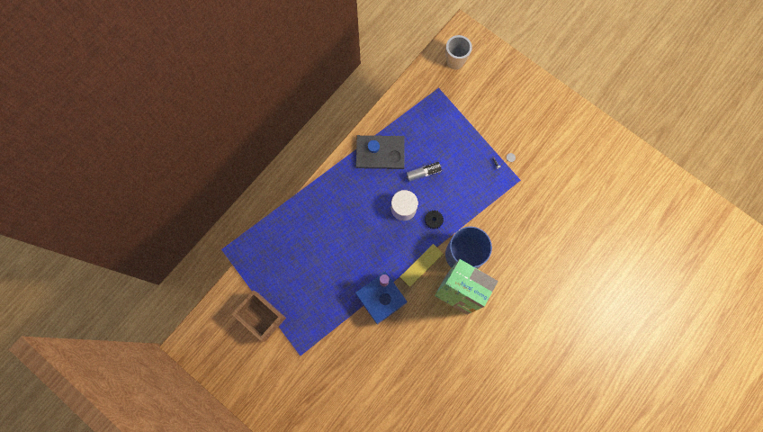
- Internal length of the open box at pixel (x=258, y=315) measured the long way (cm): 6
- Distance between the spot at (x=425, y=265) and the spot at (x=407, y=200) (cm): 13
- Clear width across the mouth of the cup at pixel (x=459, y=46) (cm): 4
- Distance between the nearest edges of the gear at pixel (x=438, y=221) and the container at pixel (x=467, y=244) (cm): 3
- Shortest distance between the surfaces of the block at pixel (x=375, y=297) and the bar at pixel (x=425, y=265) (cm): 2
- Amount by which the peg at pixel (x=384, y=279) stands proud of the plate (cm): 5
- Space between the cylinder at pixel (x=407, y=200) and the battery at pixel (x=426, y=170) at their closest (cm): 3
